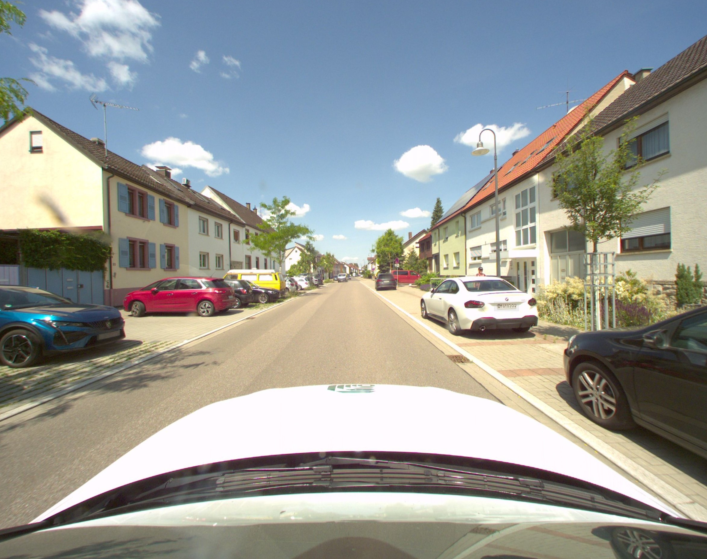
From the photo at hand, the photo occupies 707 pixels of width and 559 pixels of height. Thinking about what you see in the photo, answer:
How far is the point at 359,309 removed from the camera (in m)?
13.0

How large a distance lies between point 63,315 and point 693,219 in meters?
15.7

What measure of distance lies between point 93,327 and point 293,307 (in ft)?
30.7

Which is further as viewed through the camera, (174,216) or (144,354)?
(174,216)

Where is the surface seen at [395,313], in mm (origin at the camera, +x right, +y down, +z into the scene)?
(1643, 1315, 11539)

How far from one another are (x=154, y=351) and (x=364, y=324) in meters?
5.37

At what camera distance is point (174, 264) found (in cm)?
1975

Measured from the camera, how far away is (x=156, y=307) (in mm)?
11554

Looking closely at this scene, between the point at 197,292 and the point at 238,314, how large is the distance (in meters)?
1.93

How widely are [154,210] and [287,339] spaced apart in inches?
641

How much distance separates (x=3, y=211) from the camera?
14205 mm

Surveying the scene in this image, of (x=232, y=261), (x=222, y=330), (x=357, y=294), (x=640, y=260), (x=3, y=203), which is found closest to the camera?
(x=222, y=330)

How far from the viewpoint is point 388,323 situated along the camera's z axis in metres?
9.11

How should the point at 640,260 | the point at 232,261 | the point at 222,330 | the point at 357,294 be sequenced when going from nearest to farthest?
the point at 222,330 → the point at 640,260 → the point at 357,294 → the point at 232,261

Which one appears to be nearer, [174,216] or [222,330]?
[222,330]

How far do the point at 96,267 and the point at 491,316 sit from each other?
16.9 meters

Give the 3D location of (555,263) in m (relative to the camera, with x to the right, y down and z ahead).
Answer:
(10.03, -0.80, 14.74)

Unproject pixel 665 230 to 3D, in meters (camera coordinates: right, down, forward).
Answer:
(9.84, -1.54, 9.39)

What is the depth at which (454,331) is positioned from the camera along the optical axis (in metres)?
7.18

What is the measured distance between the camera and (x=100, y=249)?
1368 cm

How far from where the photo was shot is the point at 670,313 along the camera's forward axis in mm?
2388

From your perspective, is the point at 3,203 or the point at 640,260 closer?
the point at 640,260

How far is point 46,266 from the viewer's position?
11255 millimetres
